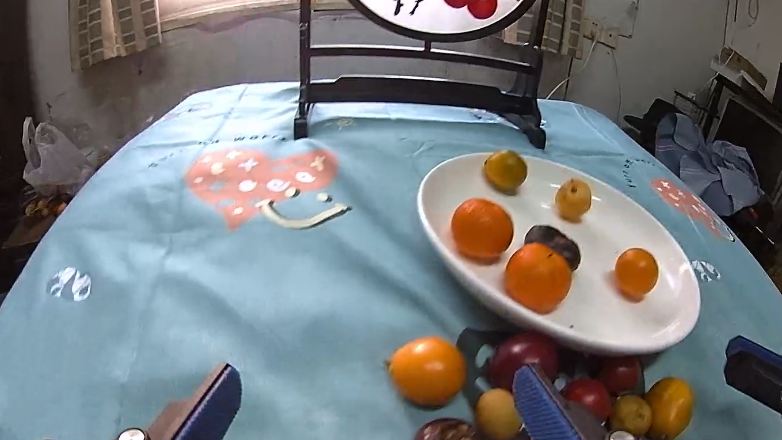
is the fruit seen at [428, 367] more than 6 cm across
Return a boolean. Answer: false
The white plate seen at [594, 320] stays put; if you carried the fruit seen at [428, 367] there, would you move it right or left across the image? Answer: right
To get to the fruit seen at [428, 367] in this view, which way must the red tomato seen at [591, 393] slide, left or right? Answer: left
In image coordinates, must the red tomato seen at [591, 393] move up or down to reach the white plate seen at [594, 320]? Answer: up
